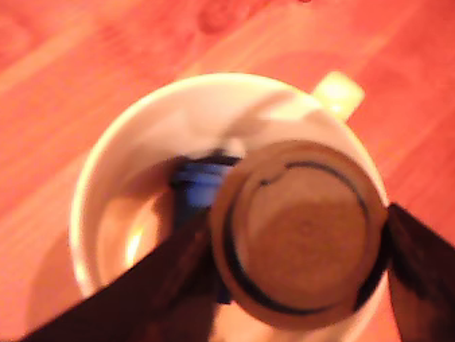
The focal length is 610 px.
estimated width of the coffee capsule: 3.3 centimeters
distance from camera to the coffee capsule: 11.4 centimeters
